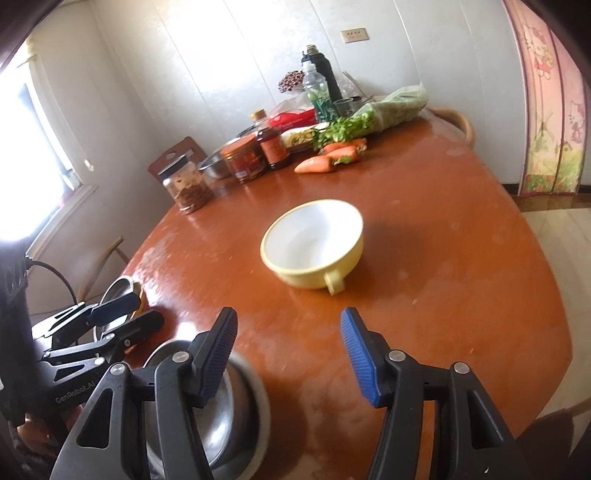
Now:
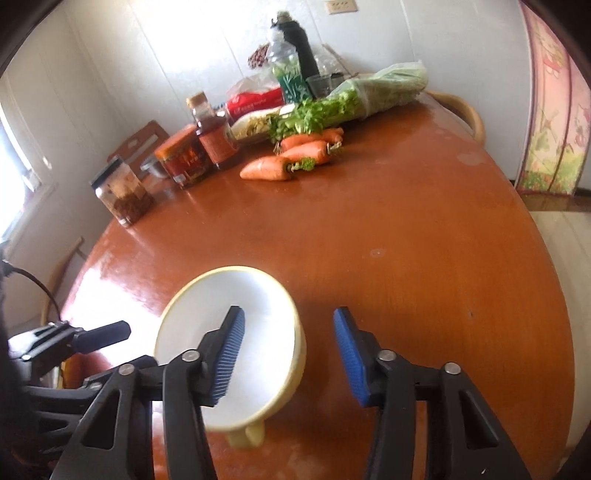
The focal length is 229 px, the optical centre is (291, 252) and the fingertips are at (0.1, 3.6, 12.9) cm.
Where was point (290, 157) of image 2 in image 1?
[332, 156]
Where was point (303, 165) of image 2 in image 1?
[343, 160]
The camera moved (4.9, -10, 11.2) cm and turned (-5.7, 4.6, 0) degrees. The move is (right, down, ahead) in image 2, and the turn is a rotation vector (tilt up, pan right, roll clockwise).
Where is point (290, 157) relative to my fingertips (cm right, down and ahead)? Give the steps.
Match in image 1: (332, 156)
Lens distortion: too large to triangulate
Estimated depth ≈ 28.0 cm
Right of the camera ≈ -0.2 cm
Down from the camera ≈ -12.4 cm
Offset = (right, down, depth) - fingertips = (-0.2, -12.4, 28.0) - (0.1, 3.6, 12.9) = (-0.3, -16.0, 15.1) cm
Between the fingers? no
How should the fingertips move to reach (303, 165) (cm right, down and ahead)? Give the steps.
Match in image 1: (343, 160)
Lens distortion: too large to triangulate
Estimated depth ≈ 25.8 cm
Right of the camera ≈ 1.5 cm
Down from the camera ≈ -10.4 cm
Offset = (right, down, depth) - fingertips = (1.5, -10.4, 25.8) - (0.1, 3.6, 12.9) = (1.4, -14.0, 12.9) cm
Between the fingers? no
